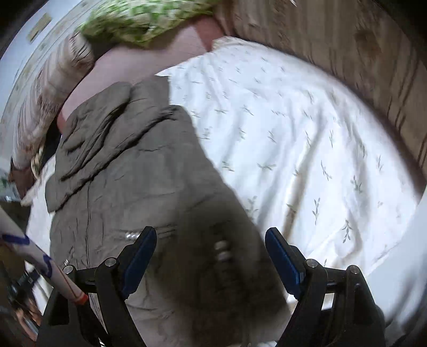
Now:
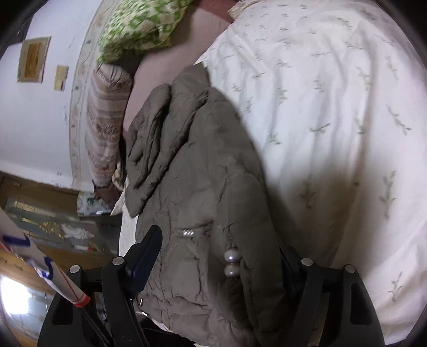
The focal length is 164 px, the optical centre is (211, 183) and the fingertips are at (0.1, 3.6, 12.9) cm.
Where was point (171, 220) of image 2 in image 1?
[105, 222]
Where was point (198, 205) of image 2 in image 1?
[151, 209]
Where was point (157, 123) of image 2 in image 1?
[110, 118]
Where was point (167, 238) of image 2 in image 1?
[99, 240]
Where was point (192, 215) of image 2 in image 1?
[141, 218]
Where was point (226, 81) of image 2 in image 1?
[187, 103]
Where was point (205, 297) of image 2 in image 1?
[154, 300]
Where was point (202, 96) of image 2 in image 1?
[167, 110]
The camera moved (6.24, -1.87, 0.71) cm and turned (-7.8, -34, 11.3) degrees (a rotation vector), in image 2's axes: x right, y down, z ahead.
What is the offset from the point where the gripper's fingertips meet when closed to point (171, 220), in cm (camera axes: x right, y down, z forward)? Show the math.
Match in image 1: (105, 222)
Lens distortion: too large to triangulate
Depth ≈ 26.4 cm
Right of the camera ≈ -6.6 cm
Down from the camera ≈ 6.2 cm
Offset = (right, down, depth) − fingertips = (-6.6, 6.2, 26.4) − (0.1, 3.6, 12.9) = (-6.7, 2.6, 13.5) cm
Between the fingers? no
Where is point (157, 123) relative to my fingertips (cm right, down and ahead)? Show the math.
Match in image 1: (110, 118)
Lens distortion: too large to triangulate
Depth ≈ 31.1 cm
Right of the camera ≈ -11.1 cm
Down from the camera ≈ -12.6 cm
Offset = (right, down, depth) − fingertips = (-11.1, -12.6, 31.1) − (0.1, 3.6, 12.9) = (-11.2, -16.2, 18.2) cm
Between the fingers? no
